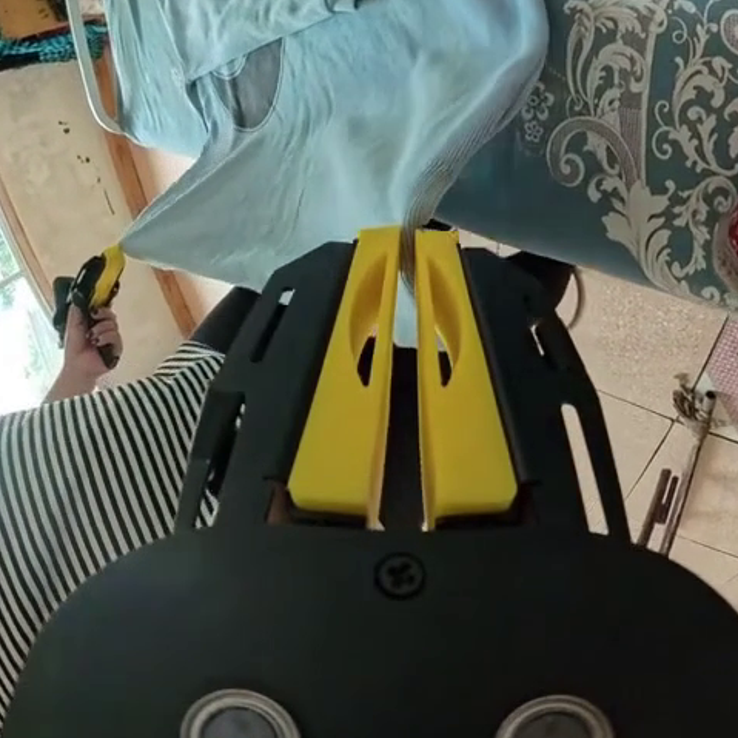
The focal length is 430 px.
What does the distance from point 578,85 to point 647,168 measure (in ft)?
0.398

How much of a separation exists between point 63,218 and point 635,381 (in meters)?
4.581

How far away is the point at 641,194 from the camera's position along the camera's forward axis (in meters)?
0.392

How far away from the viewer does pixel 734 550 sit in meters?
1.584

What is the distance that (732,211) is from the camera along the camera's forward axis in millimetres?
333

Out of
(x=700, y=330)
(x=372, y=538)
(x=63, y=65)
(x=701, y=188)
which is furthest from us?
(x=63, y=65)

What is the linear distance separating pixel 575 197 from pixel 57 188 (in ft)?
14.467

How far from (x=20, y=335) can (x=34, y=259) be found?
0.948 m

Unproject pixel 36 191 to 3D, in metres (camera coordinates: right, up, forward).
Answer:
(-3.096, 1.364, 3.070)

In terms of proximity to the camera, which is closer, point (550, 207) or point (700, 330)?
point (550, 207)

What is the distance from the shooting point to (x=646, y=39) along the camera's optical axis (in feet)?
0.916

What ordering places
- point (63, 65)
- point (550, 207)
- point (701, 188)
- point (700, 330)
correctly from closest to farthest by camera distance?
point (701, 188) → point (550, 207) → point (700, 330) → point (63, 65)

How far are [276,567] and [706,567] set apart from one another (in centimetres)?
269.1

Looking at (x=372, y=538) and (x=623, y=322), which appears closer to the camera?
(x=372, y=538)

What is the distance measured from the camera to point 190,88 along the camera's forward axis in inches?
32.44

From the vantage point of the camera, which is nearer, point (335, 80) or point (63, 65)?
point (335, 80)

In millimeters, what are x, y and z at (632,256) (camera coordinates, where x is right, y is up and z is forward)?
(317, 119, 446)

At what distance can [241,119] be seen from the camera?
76.4 cm

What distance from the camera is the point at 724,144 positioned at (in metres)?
0.296

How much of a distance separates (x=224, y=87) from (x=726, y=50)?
2.894 feet

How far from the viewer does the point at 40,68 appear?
248.4cm

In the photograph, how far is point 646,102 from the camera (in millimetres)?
324

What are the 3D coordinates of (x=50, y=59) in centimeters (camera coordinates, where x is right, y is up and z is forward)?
(-262.9, 217.5, 227.0)
